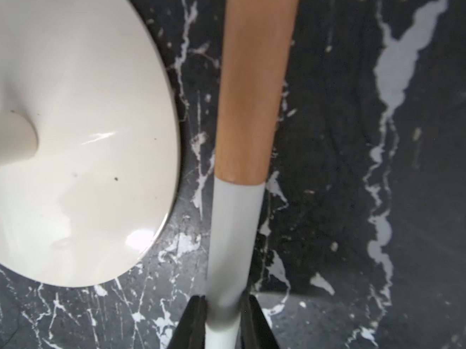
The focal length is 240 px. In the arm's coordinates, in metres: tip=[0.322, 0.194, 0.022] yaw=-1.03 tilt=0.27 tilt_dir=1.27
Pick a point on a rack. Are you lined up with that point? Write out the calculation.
Rack: pixel (60, 122)
Going straight down, the gripper lands at: (225, 307)
Gap right in the picture ~ -0.067 m
Gap up in the picture ~ 0.066 m
Picture right, in the arm's axes = (cos(yaw), sin(yaw)) = (cos(-1.03), sin(-1.03)) = (0.515, -0.857)
Picture up, in the arm's axes = (-sin(yaw), cos(yaw)) = (0.857, 0.515)
Move = gap right * picture right + gap up * picture up = -0.067 * (0.515, -0.857) + 0.066 * (0.857, 0.515) = (0.022, 0.091) m
Target = tip + move = (0.322, 0.194) + (0.022, 0.091) = (0.344, 0.285) m
Length of the move = sqrt(0.022**2 + 0.091**2) = 0.094 m
Lined up (within 0.02 m)? 0.094 >= 0.02, so no
